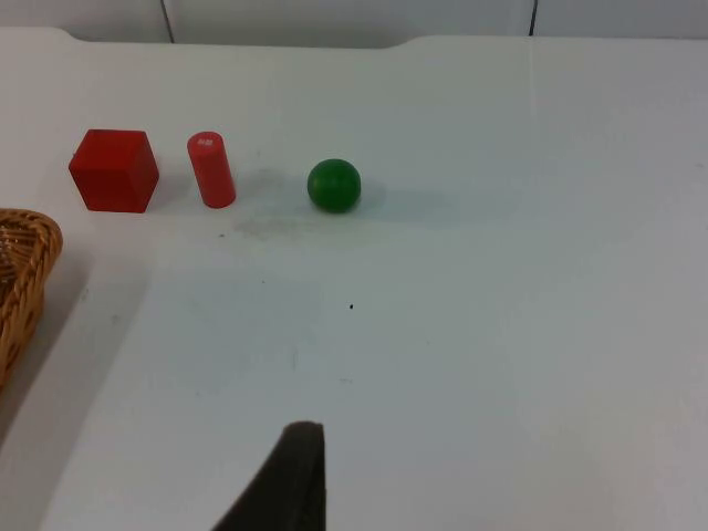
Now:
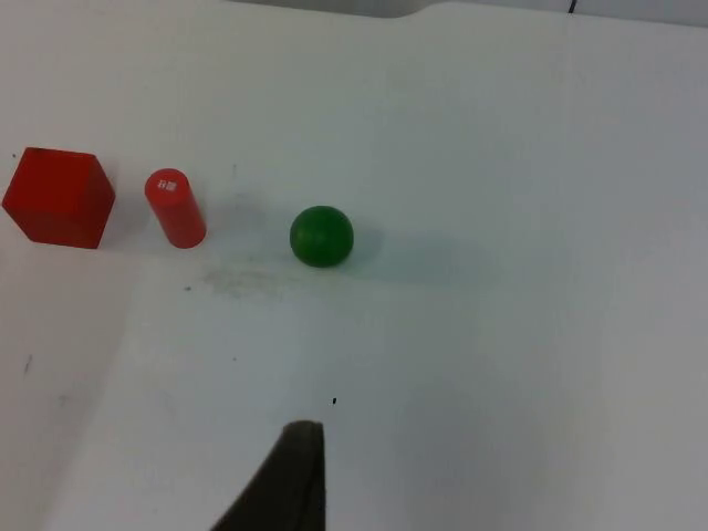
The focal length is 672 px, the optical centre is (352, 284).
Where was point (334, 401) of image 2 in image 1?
[350, 306]
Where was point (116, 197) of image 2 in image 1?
[160, 176]
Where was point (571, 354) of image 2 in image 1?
[555, 262]
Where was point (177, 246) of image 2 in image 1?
[210, 206]
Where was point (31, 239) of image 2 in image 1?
[89, 208]
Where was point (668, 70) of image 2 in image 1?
[616, 67]
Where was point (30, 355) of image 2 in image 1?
[87, 289]
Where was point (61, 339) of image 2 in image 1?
[114, 276]
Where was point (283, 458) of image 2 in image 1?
on the gripper
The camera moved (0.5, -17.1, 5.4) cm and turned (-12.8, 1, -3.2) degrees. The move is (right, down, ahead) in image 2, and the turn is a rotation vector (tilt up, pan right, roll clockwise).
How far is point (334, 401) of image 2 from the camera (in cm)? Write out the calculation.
In image 1: (350, 306)
Lens distortion: small
With the camera's turn undone = (350, 306) rotated by (12.8, -1, 3.2) degrees = (341, 154)
Shift in y = 154 - 401 = -247 px
Pixels from centre = 154 - 284 = -130 px
Depth = (focal length * move down - pixels from centre * move ahead) / shift = (672 * (-17.1) - (-130) * 5.4) / (-247) = (-11491.2 - (-702)) / (-247) = -10789.2 / (-247) = 43.7 cm
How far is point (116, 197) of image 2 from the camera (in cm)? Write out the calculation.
In image 1: (160, 176)
Lens distortion: small
With the camera's turn undone = (160, 176) rotated by (12.8, -1, 3.2) degrees = (145, 0)
Shift in y = 0 - 197 = -197 px
Pixels from centre = 0 - 284 = -284 px
Depth = (focal length * move down - pixels from centre * move ahead) / shift = (672 * (-17.1) - (-284) * 5.4) / (-197) = (-11491.2 - (-1533.6)) / (-197) = -9957.6 / (-197) = 50.5 cm
